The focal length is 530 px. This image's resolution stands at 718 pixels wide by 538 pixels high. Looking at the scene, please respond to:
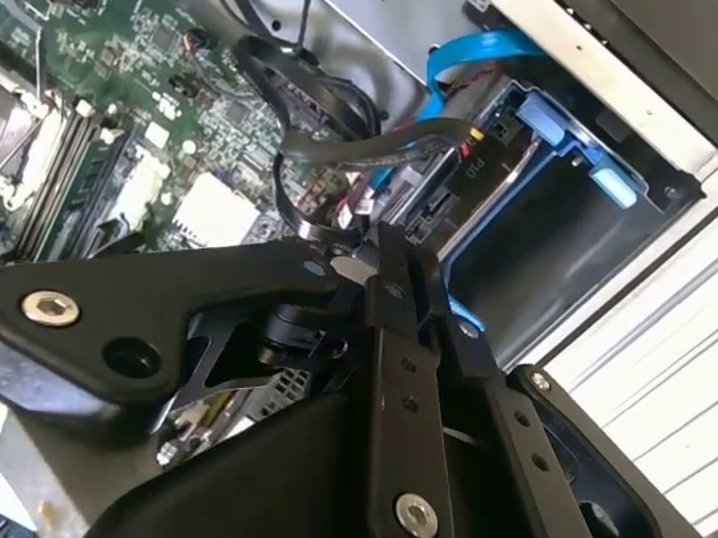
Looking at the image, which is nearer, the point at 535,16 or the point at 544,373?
the point at 544,373

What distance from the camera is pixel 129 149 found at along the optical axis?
0.35 metres

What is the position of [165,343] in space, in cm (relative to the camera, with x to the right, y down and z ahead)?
(-2.7, 1.1, 7.6)

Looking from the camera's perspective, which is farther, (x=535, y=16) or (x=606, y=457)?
(x=535, y=16)

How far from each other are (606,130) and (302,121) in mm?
195

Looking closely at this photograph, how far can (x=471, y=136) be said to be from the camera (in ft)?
0.56

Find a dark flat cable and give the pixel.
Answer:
(358, 145)

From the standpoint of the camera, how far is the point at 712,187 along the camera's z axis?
0.494 feet

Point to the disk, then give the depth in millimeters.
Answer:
(427,214), 191 millimeters

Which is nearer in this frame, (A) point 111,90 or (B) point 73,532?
(B) point 73,532

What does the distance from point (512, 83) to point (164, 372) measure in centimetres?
14.0

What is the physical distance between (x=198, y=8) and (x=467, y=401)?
12.05 inches

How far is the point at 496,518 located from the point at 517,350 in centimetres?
12.8

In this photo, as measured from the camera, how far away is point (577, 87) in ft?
0.53

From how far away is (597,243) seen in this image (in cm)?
20.0

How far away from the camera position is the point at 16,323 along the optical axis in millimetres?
67

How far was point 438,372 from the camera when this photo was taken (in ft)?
0.38

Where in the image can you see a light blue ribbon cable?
[484, 53]

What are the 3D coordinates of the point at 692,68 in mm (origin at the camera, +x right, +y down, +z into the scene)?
(91, -55, 140)

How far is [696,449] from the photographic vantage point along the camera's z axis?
1.199 ft
